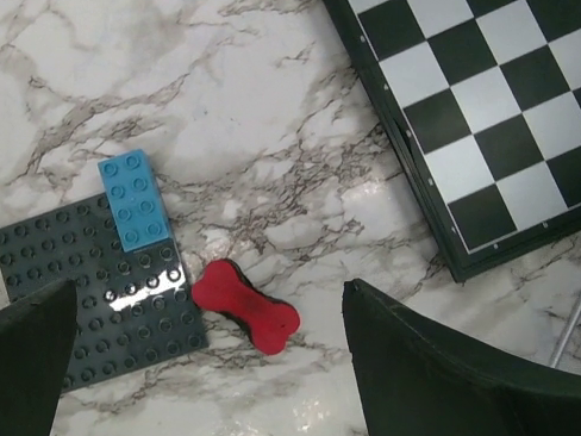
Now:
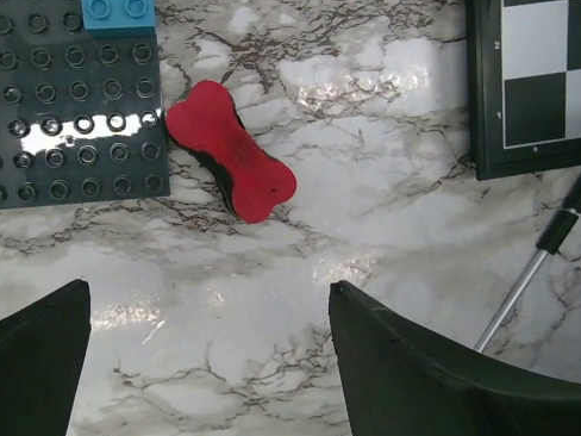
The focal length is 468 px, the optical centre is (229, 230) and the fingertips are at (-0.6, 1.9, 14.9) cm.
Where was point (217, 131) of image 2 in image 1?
[230, 293]
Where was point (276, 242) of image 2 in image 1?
[301, 363]
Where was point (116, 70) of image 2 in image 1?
[151, 269]
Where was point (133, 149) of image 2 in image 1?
[175, 320]
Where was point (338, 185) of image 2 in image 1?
[337, 307]
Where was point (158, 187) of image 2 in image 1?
[198, 343]
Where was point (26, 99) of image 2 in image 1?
[97, 303]
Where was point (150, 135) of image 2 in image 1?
[184, 306]
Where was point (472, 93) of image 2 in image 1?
[420, 215]
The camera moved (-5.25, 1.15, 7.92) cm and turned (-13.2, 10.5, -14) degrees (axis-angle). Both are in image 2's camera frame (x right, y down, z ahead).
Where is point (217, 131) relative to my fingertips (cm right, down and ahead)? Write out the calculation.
In image 1: (230, 293)
Lens distortion: small
Corrected for the turn = (230, 293) rotated by (13.2, -10.5, 14) degrees = (142, 173)
Parallax in x = 142 - 217 = -75 px
Pixels from centre = 142 - 229 = -87 px
Depth = (focal length * move right - pixels from centre * move ahead) / parallax = (468 * (-5.25) - (-87) * 7.92) / (-75) = (-2457 - (-689.04)) / (-75) = -1767.96 / (-75) = 23.6 cm
Right of the camera = (x - centre x) * depth / focal length = (217 - 229) * 23.6 / 468 = -0.6 cm
Down from the camera = (y - centre y) * depth / focal length = (131 - 230) * 23.6 / 468 = -5.0 cm
From the fingertips = (right, down, depth) - fingertips = (-0.6, -5.0, 23.6) - (-0.6, 1.9, 14.9) = (0.0, -6.9, 8.7) cm
Is that point where the fingertips would close? no
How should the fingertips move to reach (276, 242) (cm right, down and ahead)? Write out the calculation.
In image 1: (301, 363)
Lens distortion: small
Corrected for the turn = (301, 363) rotated by (13.2, -10.5, 14) degrees = (194, 255)
Parallax in x = 194 - 276 = -82 px
Pixels from centre = 194 - 229 = -35 px
Depth = (focal length * move right - pixels from centre * move ahead) / parallax = (468 * (-5.25) - (-35) * 7.92) / (-82) = (-2457 - (-277.2)) / (-82) = -2179.8 / (-82) = 26.6 cm
Right of the camera = (x - centre x) * depth / focal length = (276 - 229) * 26.6 / 468 = 2.7 cm
Down from the camera = (y - centre y) * depth / focal length = (242 - 230) * 26.6 / 468 = 0.7 cm
From the fingertips = (right, down, depth) - fingertips = (2.7, 0.7, 26.6) - (-0.6, 1.9, 14.9) = (3.3, -1.2, 11.7) cm
Is that point where the fingertips would close? no
